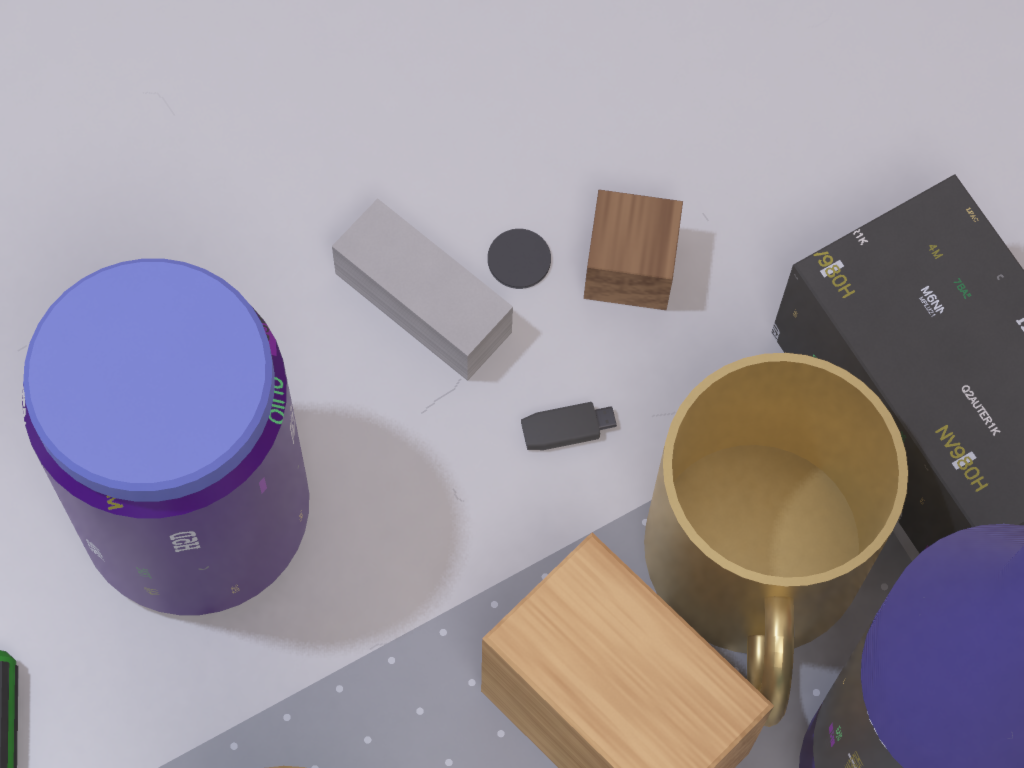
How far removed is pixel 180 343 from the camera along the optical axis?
788 mm

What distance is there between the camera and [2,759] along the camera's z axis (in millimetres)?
875

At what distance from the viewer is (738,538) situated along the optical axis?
919 mm

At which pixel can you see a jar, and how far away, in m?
(168,434), 0.778 m

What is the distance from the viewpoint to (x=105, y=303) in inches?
31.19

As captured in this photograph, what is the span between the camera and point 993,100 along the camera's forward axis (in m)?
0.986

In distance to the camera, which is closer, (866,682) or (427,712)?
(866,682)

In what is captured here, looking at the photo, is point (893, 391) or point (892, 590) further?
point (893, 391)

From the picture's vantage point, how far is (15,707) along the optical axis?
88.7 cm

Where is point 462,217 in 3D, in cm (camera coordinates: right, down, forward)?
(-1.9, -6.4, 96.5)

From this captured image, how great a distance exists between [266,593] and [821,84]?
0.297 metres

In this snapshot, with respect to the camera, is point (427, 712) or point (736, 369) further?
point (427, 712)

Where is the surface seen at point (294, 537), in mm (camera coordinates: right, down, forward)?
(-78, 55, 897)

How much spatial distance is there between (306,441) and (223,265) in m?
0.078

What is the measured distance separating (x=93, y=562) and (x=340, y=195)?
17.5 centimetres

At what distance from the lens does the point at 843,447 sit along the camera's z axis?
2.930 ft

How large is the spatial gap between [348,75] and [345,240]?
8.7cm

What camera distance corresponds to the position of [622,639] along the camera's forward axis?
32.48 inches

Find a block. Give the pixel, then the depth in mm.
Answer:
(616, 674), 821 mm
